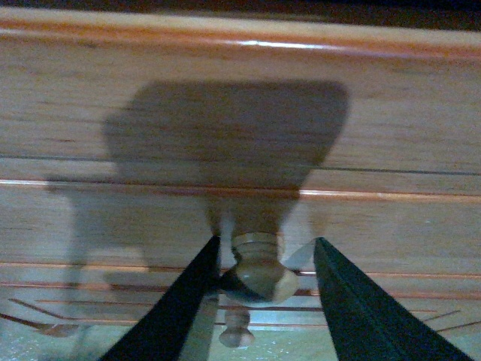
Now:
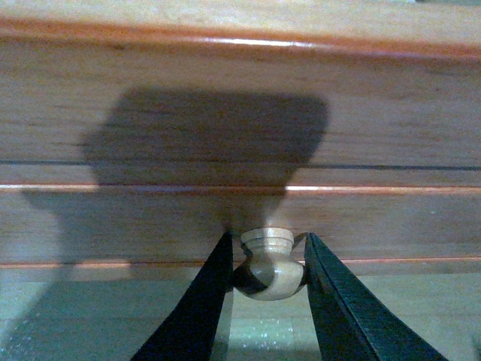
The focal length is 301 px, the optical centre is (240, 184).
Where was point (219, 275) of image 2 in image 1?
on the gripper
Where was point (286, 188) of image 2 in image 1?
moved
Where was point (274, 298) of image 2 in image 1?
moved
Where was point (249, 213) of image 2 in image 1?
moved
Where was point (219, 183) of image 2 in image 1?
moved
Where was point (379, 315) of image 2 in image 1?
on the gripper
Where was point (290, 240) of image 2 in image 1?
moved
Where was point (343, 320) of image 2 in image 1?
on the gripper
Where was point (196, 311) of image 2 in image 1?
on the gripper
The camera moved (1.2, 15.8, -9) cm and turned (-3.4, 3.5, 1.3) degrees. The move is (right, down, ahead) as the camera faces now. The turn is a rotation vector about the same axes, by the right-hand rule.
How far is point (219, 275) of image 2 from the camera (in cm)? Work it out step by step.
Match in image 1: it moves with the camera, so can't triangulate
Estimated depth ≈ 7.2 cm
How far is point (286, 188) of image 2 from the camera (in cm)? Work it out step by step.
Match in image 1: it moved, so can't triangulate
Estimated depth ≈ 7.4 cm
